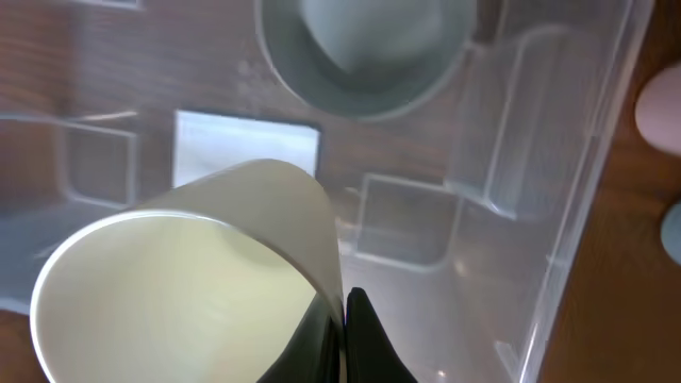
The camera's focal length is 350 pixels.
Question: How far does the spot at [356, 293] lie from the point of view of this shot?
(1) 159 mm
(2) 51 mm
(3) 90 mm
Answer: 3

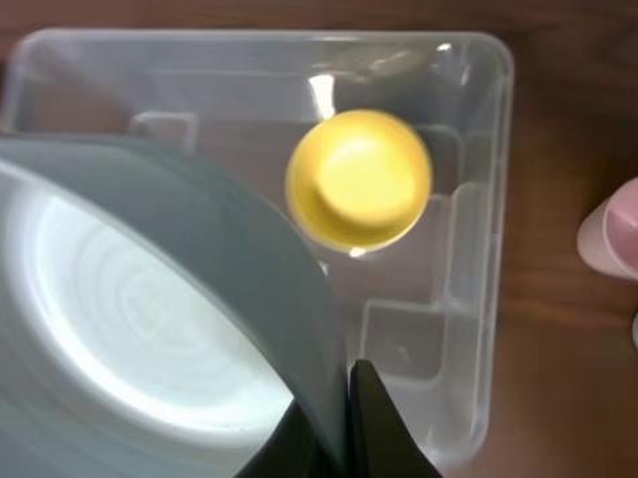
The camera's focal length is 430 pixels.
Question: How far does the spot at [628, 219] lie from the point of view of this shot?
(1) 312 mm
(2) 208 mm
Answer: 1

